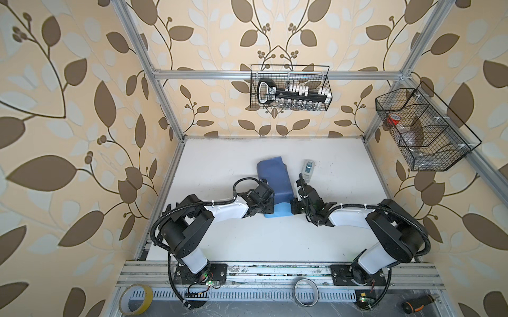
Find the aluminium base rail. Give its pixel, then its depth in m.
(278, 275), 0.764 m
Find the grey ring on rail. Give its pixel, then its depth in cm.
(306, 292), 72.2 cm
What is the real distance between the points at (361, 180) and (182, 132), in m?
1.098
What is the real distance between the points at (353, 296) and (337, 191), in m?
0.439
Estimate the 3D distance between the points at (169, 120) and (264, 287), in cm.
97.9
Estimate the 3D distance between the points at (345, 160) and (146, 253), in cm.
107.4
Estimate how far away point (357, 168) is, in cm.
108.1
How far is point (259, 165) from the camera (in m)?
1.010
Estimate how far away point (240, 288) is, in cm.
72.9
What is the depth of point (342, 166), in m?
1.089
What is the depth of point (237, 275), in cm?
76.5
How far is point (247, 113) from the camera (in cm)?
112.3
